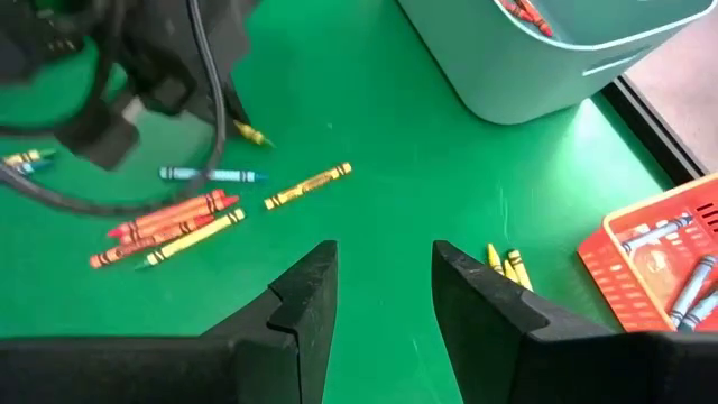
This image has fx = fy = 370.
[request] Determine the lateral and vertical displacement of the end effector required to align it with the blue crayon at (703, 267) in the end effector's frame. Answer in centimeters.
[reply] 28.0cm right and 10.5cm down.
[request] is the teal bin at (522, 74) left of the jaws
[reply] No.
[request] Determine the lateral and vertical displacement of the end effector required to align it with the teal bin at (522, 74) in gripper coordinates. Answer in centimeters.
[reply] 11.4cm right and 4.7cm up.
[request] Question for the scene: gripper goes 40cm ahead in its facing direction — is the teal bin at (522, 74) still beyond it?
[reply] No.
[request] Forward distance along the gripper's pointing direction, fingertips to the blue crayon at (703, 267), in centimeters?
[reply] ~16.8cm.
